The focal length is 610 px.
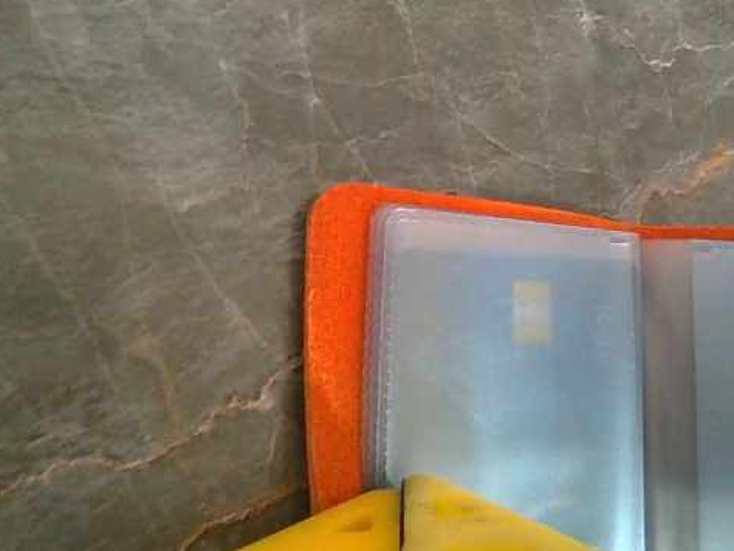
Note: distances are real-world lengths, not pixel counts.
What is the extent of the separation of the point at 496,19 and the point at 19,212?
0.092m

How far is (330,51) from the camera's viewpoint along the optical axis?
0.331ft

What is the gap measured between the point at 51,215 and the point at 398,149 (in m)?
0.055

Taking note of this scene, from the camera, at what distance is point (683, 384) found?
118 millimetres

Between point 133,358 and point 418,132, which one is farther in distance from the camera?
point 418,132

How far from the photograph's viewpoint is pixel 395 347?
0.096 m

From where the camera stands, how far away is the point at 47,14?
8.1 cm

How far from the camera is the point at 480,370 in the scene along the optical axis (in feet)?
0.335

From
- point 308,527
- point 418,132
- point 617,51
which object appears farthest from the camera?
point 617,51

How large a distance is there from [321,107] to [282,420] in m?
0.050

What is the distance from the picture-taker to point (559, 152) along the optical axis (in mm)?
126

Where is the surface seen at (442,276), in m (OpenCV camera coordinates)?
(0.012, 0.000, 0.100)

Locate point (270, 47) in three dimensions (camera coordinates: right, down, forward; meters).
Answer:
(-0.015, -0.035, 0.096)

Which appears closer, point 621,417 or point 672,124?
point 621,417

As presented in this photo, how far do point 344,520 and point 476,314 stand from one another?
41 millimetres

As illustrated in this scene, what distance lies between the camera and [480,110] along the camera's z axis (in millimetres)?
116

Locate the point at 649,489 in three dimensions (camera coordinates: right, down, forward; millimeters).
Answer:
(57, 43, 119)

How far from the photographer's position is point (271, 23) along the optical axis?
96mm

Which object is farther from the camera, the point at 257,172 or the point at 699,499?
the point at 699,499

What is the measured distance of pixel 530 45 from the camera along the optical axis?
0.408ft

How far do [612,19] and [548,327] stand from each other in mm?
79

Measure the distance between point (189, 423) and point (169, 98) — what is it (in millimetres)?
45

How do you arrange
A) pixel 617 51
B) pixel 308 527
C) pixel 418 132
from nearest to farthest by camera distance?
pixel 308 527 → pixel 418 132 → pixel 617 51
